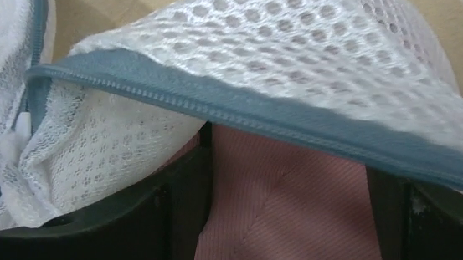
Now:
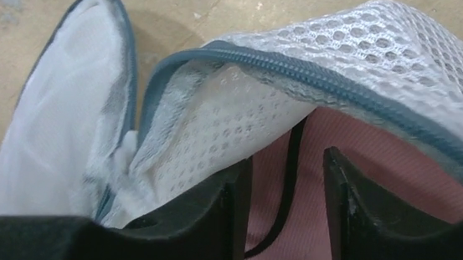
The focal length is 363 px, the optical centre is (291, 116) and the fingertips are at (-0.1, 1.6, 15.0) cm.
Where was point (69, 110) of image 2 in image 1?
out of view
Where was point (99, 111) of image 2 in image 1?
out of view
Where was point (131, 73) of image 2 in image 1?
[33, 45]
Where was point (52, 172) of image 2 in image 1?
out of view
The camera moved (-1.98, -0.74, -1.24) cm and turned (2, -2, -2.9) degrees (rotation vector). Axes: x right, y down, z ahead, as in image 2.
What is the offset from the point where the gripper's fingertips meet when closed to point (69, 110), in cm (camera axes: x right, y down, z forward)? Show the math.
Match in image 1: out of view, so can't triangulate
Depth by eye ≈ 14.6 cm
Right of the camera = (x - centre x) × depth / focal length = (69 - 291) × 14.6 / 363 = -8.9 cm
Down from the camera = (y - centre y) × depth / focal length = (110 - 116) × 14.6 / 363 = -0.2 cm
Offset = (right, down, depth) - fingertips = (-8.9, -0.2, 14.6) - (-0.1, 1.6, 15.0) = (-8.8, -1.8, -0.4) cm
Between the fingers? no
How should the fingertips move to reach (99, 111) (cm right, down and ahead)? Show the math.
Match in image 1: out of view, so can't triangulate
Depth by eye ≈ 13.1 cm
Right of the camera = (x - centre x) × depth / focal length = (99 - 291) × 13.1 / 363 = -6.9 cm
Down from the camera = (y - centre y) × depth / focal length = (111 - 116) × 13.1 / 363 = -0.2 cm
Offset = (right, down, depth) - fingertips = (-6.9, -0.2, 13.1) - (-0.1, 1.6, 15.0) = (-6.8, -1.8, -1.9) cm
Between the fingers? no
